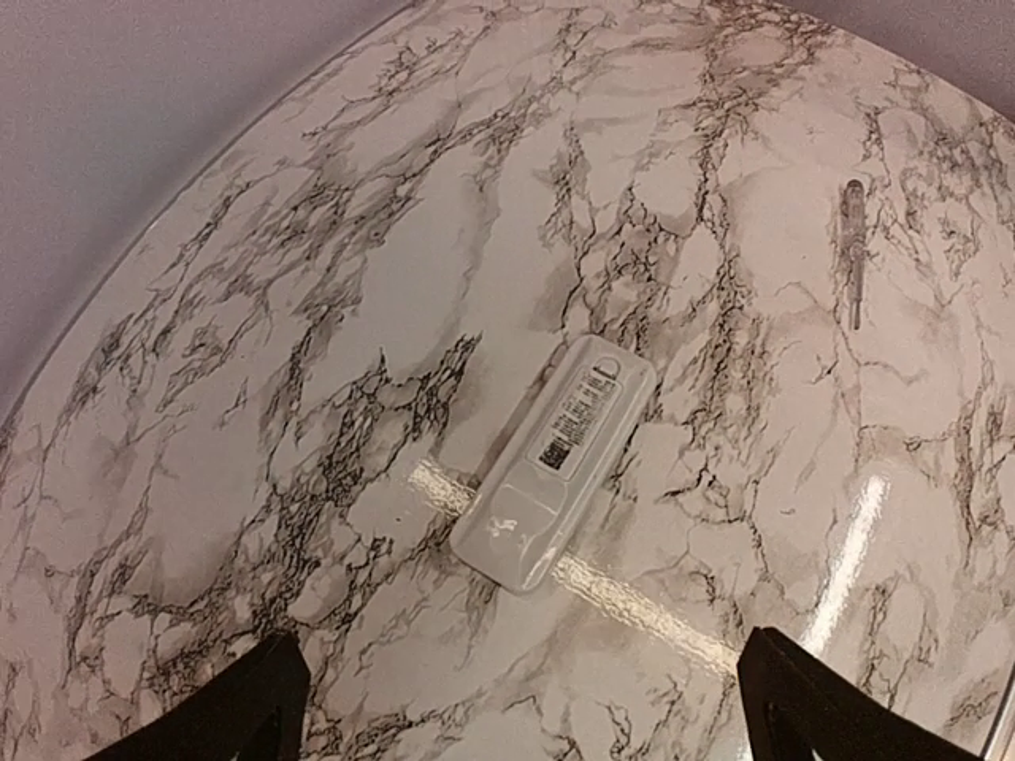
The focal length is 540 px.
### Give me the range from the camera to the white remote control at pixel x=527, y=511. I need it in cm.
23.8cm

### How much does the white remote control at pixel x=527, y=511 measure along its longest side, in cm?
12.8cm

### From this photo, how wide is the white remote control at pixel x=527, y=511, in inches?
1.9in

